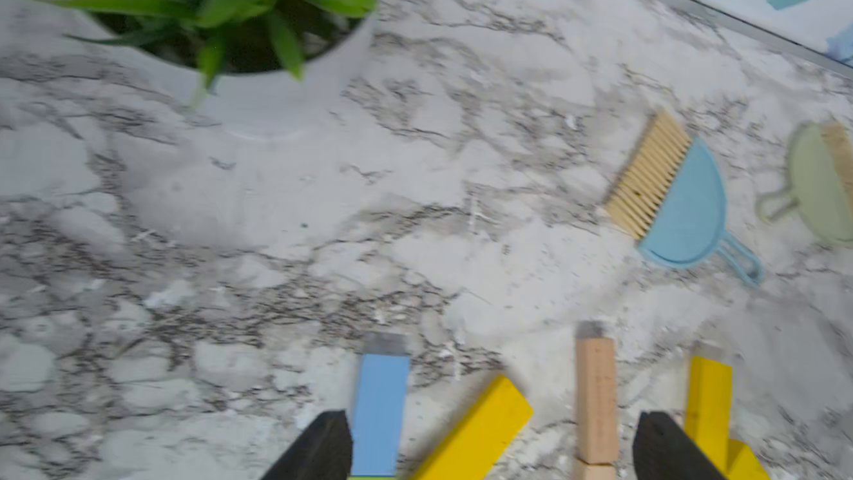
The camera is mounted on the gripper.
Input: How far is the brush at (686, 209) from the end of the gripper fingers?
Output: 33.9 cm
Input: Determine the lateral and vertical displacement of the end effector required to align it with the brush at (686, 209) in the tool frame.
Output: 17.4 cm to the right, 10.4 cm down
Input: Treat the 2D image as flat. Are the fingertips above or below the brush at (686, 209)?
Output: below
